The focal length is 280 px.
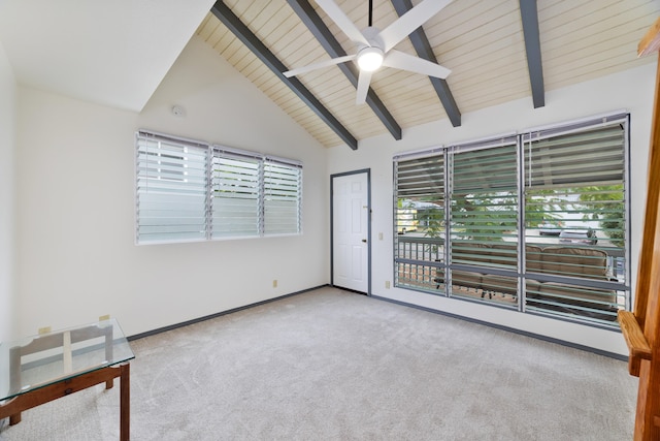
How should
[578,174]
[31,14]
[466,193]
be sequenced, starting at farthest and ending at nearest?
[466,193], [578,174], [31,14]

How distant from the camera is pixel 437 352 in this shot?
2.74m

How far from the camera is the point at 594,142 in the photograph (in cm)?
273

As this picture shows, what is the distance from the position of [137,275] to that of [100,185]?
987 millimetres

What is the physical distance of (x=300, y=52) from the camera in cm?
325

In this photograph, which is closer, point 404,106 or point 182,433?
point 182,433

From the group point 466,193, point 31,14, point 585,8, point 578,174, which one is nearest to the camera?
point 31,14

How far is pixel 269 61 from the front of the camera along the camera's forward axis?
3.32 meters

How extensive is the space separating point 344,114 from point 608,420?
400 cm

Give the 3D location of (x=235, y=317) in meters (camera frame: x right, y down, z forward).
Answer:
(-1.22, 1.25, 3.65)

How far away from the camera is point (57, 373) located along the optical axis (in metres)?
1.57

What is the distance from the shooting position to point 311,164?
4.91 meters

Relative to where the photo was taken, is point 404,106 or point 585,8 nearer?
point 585,8

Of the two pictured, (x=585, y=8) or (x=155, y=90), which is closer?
(x=585, y=8)

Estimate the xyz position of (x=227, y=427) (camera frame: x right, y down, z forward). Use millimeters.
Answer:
(-648, 1302, 1789)

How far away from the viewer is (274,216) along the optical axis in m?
4.33

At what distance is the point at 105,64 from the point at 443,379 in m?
3.60

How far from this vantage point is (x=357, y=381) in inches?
89.3

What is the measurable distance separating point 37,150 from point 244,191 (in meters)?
2.01

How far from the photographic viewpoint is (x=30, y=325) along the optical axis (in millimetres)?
2480

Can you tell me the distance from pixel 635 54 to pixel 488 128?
1246 mm

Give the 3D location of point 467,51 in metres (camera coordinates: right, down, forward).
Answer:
(1.36, -1.67, 2.80)

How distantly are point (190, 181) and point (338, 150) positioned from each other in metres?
2.55
